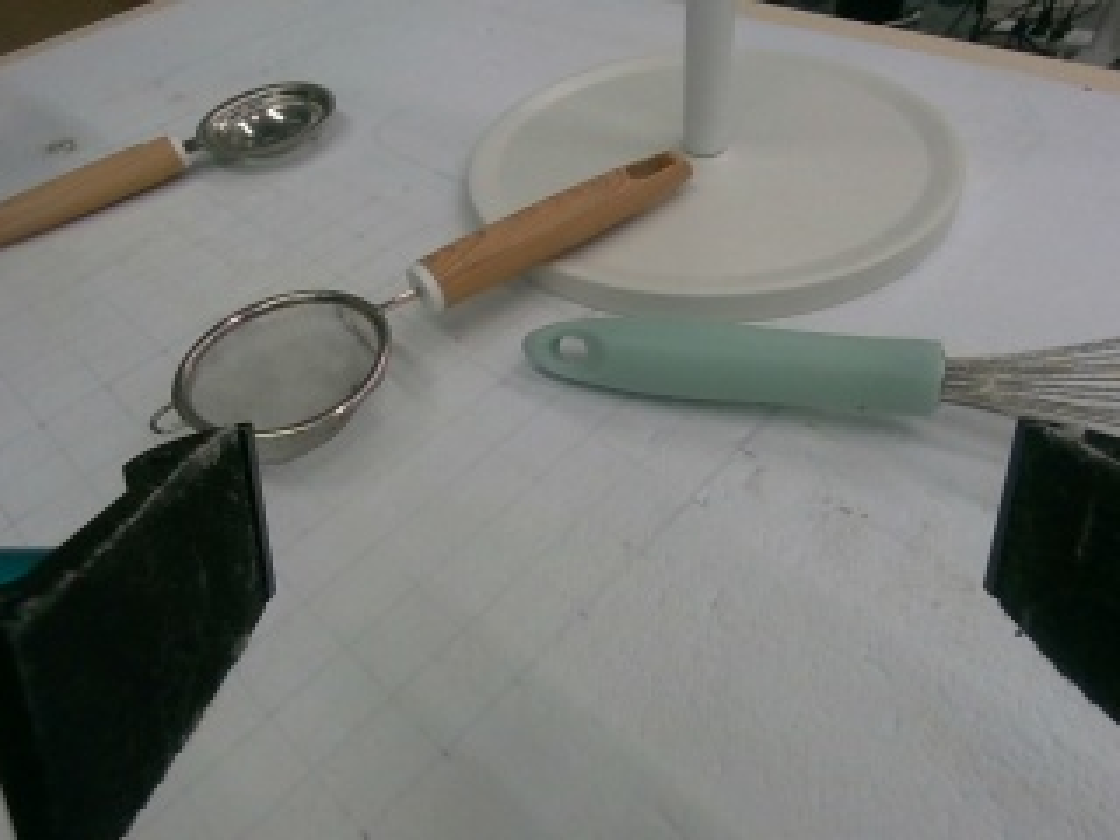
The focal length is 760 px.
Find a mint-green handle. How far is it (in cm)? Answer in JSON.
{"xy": [687, 358], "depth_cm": 23.2}
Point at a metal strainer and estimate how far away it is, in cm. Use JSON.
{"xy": [281, 372], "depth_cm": 27.5}
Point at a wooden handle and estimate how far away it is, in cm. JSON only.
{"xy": [145, 166], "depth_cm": 37.0}
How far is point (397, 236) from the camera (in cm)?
32.9
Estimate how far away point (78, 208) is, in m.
0.363
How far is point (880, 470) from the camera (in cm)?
21.8
